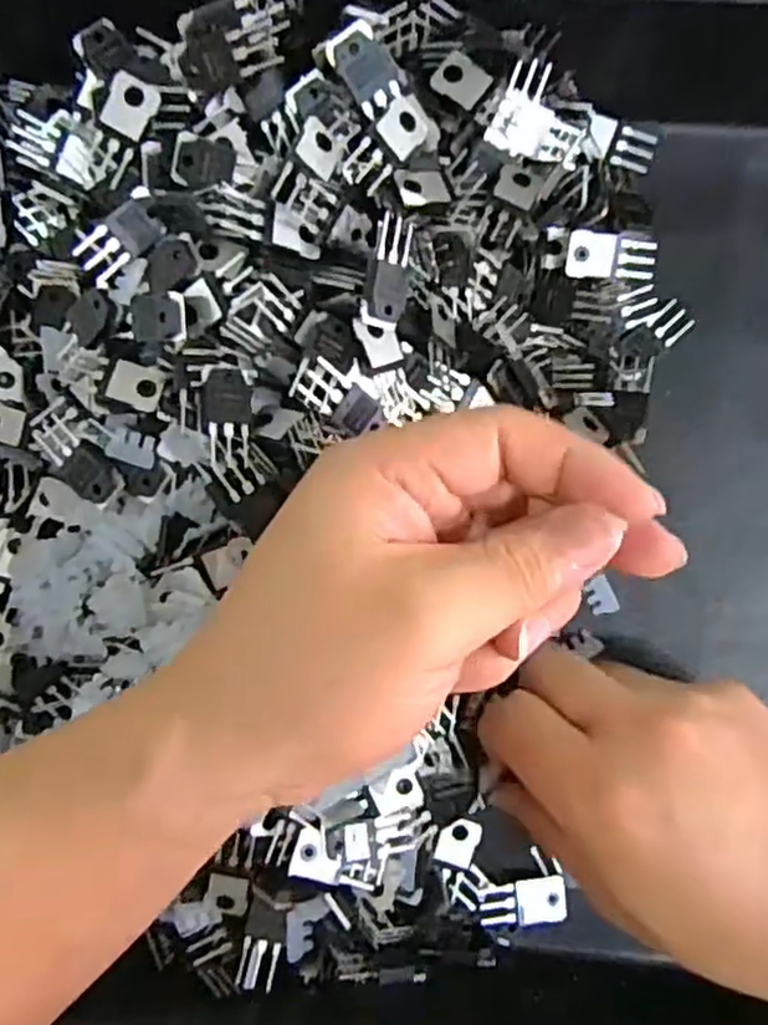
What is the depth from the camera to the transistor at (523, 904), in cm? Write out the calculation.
Opposite edges: (478, 908), (566, 898)
True span across the line of sight ≈ 3.5 cm
Span in pixels = √((566 − 478)² + (908 − 898)²) = 89 px
Focal length ≈ 780 px
Distance = focal length × true span / span in pixels = 780 × 3.5 / 89 = 30.7 cm
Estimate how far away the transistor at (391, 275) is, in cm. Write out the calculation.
Opposite edges: (400, 215), (379, 327)
True span across the line of sight ≈ 3.7 cm
Span in pixels = √((400 − 379)² + (327 − 215)²) = 114 px
Distance = focal length × true span / span in pixels = 780 × 3.7 / 114 = 25.3 cm
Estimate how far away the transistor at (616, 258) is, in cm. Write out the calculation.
Opposite edges: (566, 254), (655, 262)
True span across the line of sight ≈ 3.4 cm
Span in pixels = √((655 − 566)² + (262 − 254)²) = 89 px
Distance = focal length × true span / span in pixels = 780 × 3.4 / 89 = 29.8 cm
